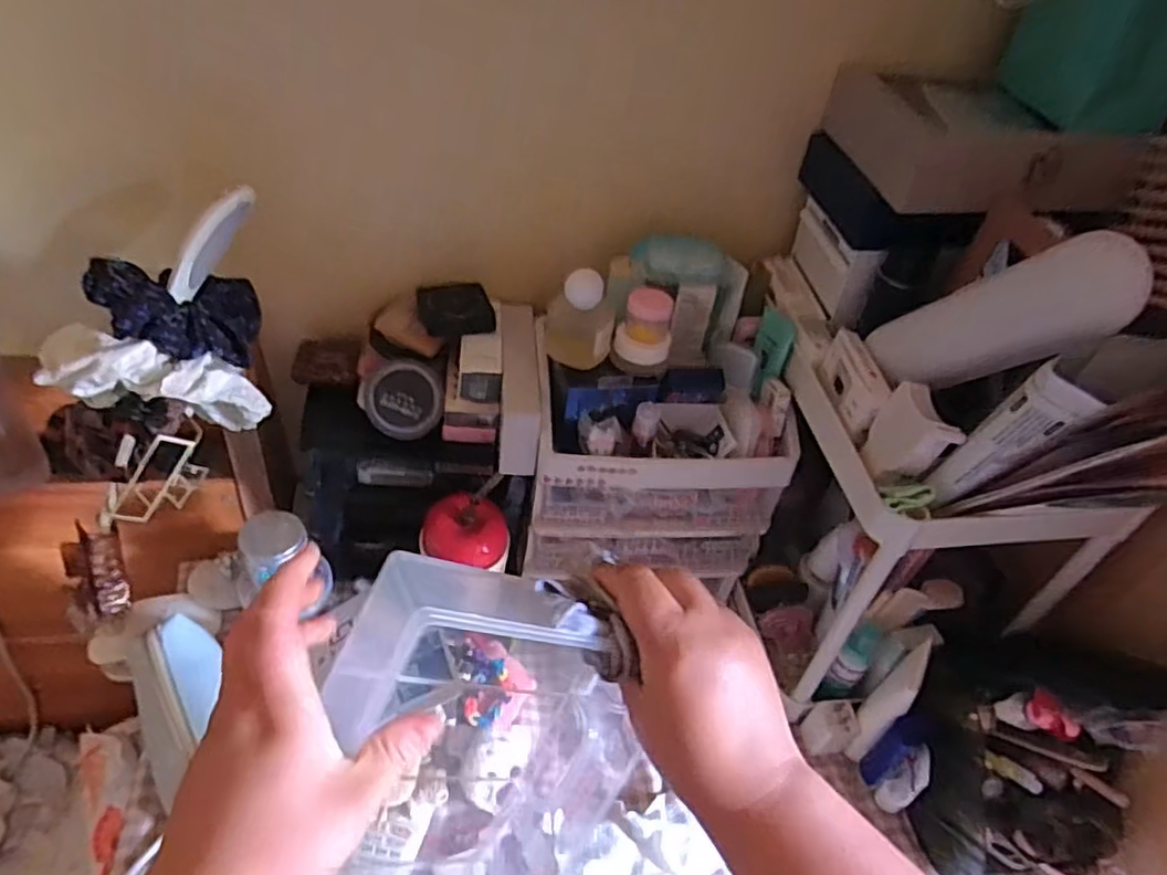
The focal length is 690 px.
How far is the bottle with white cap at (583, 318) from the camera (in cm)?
58.5
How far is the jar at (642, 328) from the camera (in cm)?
59.1
